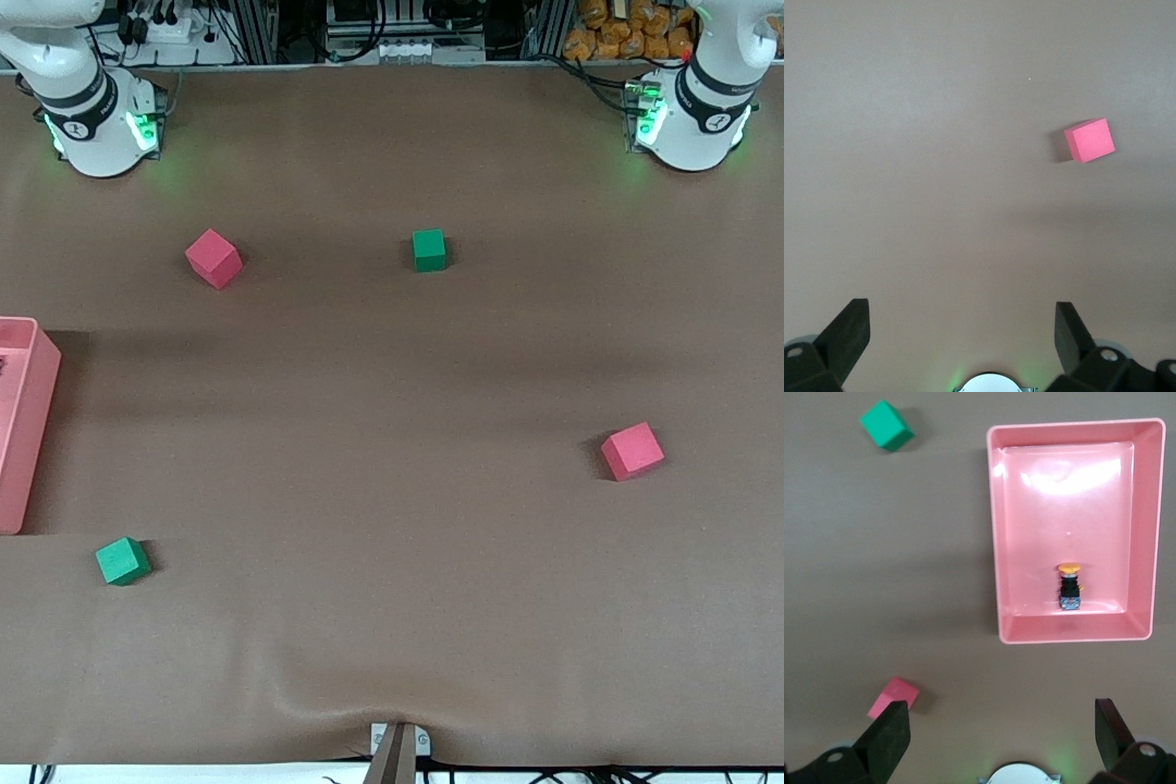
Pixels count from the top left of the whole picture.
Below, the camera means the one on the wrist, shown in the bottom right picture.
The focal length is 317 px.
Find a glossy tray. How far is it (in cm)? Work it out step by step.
Location: (1152, 531)
Edge pixels: (1075, 422), (1085, 641)
Size in pixels = sqrt((1085 - 1075)^2 + (641 - 422)^2) = 219 px
Actual size: about 32.5 cm
Depth = focal length * actual size / size in pixels = 317 * 32.5 / 219 = 47.0 cm
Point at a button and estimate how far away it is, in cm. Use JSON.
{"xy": [1069, 584], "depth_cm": 55.4}
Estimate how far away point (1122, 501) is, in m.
0.541
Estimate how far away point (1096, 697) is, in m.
0.642
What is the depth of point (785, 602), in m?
0.606
